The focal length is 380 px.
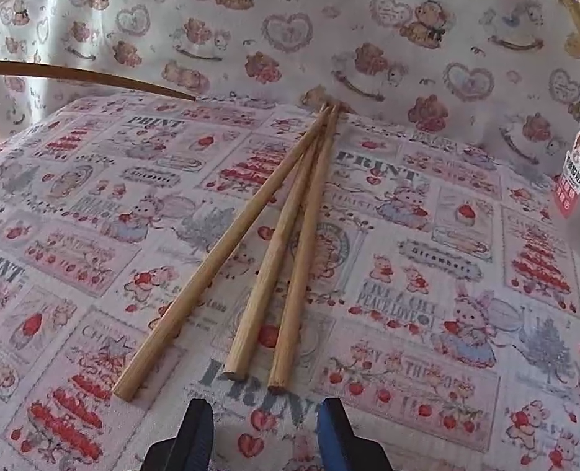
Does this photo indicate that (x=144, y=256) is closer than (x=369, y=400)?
No

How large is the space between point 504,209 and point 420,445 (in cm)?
16.2

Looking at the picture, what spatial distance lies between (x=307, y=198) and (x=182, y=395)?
11.9cm

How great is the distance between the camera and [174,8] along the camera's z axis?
0.26 metres

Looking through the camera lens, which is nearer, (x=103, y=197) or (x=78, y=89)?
(x=103, y=197)

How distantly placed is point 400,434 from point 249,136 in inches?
8.29

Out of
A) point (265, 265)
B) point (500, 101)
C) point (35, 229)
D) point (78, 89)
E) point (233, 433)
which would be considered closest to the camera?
point (233, 433)

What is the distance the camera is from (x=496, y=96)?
0.23 m

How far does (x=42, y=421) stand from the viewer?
0.11m

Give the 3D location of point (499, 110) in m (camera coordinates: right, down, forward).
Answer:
(0.152, -0.099, 0.239)

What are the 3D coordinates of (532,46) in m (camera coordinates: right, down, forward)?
(0.163, -0.138, 0.197)

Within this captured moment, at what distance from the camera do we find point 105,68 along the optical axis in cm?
31.9

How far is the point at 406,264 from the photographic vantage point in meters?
0.17

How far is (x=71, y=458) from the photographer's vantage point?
0.335 feet

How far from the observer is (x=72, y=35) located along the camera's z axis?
0.29 m

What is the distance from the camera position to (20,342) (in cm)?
13.6

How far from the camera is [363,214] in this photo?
200 mm

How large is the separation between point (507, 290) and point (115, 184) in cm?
23.0

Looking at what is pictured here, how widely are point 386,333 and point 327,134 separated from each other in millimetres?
153

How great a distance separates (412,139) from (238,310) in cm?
18.9

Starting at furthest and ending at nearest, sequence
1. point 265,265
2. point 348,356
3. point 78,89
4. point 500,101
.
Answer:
point 78,89 > point 500,101 > point 265,265 > point 348,356

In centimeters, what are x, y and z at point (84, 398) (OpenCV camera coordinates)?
(-7.9, 5.9, 12.0)

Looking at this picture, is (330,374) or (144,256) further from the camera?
(144,256)
